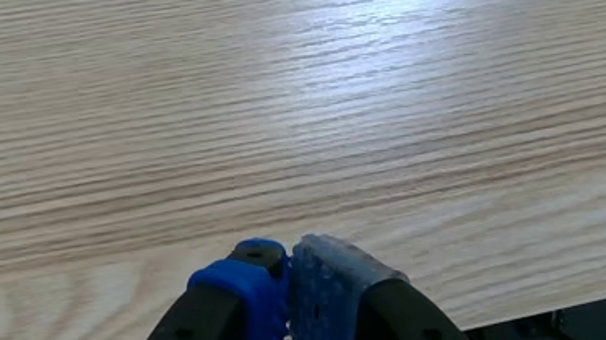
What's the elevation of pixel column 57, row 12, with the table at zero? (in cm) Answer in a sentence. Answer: It's 0.0 centimeters up.
